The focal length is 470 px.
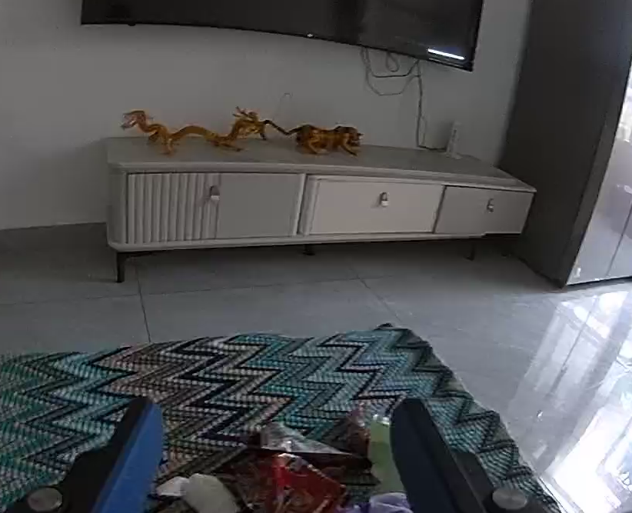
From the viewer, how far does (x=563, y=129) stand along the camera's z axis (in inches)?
75.02

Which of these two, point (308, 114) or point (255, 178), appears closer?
point (255, 178)

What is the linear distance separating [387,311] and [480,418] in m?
1.123

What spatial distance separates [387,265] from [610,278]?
1320 millimetres

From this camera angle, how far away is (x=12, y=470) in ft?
1.023

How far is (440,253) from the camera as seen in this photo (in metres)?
2.100

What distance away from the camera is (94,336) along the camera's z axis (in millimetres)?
1186

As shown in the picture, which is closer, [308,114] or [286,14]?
[286,14]

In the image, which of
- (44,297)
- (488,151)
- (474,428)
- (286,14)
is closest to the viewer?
(474,428)

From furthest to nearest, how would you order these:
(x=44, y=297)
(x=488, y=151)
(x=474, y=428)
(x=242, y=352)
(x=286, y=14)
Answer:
(x=488, y=151) → (x=286, y=14) → (x=44, y=297) → (x=242, y=352) → (x=474, y=428)

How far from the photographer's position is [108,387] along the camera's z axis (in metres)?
0.425

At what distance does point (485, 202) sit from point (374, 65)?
749mm

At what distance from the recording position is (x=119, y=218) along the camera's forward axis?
54.04 inches

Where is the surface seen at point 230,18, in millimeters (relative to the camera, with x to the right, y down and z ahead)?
(-273, -806, 1427)

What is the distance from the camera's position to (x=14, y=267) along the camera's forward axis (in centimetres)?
138.9

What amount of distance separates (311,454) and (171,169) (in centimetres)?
115.6

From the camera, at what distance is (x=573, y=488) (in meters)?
0.965

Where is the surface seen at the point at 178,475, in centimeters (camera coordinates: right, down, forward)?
(-11.4, 18.5, 35.6)

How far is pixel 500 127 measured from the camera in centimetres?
220.9

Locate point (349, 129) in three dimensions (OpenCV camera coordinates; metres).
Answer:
(0.130, -0.479, 1.742)

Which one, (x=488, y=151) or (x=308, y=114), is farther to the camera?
(x=488, y=151)

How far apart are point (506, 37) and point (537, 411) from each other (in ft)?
5.566

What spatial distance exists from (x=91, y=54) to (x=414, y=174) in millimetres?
1225
